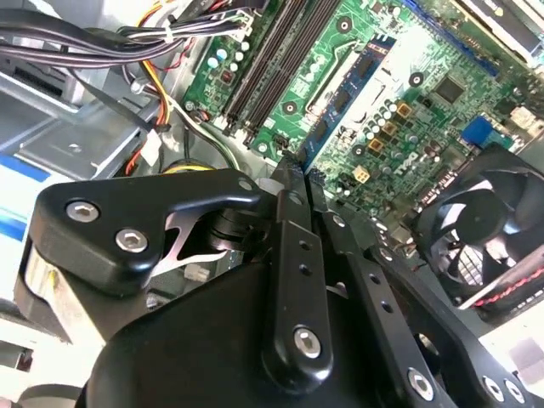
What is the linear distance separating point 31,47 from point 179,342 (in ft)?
0.64

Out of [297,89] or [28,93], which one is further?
[297,89]

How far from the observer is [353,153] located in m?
0.31

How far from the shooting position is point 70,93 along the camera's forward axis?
0.28 meters

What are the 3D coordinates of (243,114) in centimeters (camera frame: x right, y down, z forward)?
(-2.3, -7.4, 28.3)

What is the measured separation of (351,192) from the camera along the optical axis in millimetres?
330

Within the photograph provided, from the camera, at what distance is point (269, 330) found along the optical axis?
64 mm

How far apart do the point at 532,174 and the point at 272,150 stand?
193 mm

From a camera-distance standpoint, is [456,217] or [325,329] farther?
[456,217]

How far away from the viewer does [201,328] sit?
6.4 centimetres

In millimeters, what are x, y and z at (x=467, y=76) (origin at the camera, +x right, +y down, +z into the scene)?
(160, -103, 271)

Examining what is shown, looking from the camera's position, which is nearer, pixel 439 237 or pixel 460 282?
pixel 460 282

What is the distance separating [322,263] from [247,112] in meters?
0.22

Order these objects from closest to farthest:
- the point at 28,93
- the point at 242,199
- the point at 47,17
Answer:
the point at 242,199 → the point at 47,17 → the point at 28,93

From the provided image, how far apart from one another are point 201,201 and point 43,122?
0.14 m

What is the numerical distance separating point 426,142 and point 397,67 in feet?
0.24

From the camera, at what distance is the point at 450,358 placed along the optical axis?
0.286ft

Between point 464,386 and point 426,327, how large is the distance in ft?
0.06

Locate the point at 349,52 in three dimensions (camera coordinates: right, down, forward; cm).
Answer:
(6.2, -11.7, 26.1)

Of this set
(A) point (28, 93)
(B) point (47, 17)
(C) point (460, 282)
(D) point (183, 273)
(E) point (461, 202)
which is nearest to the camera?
(B) point (47, 17)

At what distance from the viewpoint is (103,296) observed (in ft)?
0.23

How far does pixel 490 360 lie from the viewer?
0.282 feet

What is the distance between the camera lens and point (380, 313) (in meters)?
0.08
